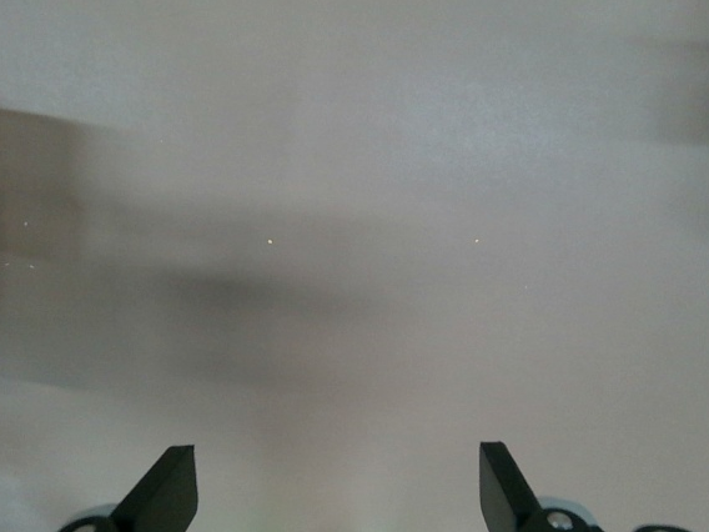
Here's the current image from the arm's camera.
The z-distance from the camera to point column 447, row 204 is 0.557 m.
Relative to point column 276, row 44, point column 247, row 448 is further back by 0.110 m.
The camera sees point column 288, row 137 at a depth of 0.561 m.
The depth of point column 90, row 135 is 0.584 m.
